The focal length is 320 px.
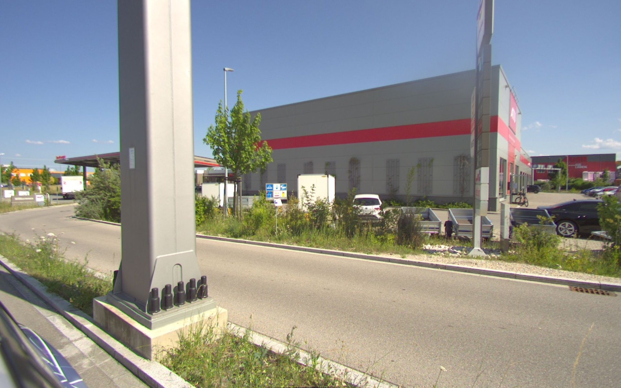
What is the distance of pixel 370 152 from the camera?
84.1ft

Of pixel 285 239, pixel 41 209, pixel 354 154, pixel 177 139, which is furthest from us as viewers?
pixel 41 209

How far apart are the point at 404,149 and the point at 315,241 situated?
56.2ft

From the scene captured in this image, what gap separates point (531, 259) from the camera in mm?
6573

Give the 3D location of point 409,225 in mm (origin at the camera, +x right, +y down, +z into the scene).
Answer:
(2768, 840, 8569)

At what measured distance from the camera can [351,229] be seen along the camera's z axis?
963 centimetres

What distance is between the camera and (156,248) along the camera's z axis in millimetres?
9059

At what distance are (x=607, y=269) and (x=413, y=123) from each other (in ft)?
62.0

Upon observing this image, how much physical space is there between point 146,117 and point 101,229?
13.8m

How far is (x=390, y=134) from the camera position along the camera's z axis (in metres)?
24.6

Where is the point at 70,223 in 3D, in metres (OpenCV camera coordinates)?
(-12.94, 1.66, 17.74)

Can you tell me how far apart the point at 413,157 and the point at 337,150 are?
21.8ft

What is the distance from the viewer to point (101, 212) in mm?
18620

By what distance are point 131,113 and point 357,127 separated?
2418cm

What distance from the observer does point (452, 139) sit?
21.9 meters

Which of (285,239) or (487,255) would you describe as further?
(285,239)

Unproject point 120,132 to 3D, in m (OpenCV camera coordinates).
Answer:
(-1.96, -0.62, 3.40)

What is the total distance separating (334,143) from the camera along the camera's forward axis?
2764cm

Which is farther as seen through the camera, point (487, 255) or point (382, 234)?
point (382, 234)

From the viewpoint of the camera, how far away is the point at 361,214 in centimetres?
910

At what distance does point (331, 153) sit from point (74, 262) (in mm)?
22272

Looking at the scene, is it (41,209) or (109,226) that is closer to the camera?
(109,226)

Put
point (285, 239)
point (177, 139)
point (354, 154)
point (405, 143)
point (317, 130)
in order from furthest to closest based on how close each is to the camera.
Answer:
point (317, 130) > point (354, 154) > point (405, 143) > point (285, 239) > point (177, 139)
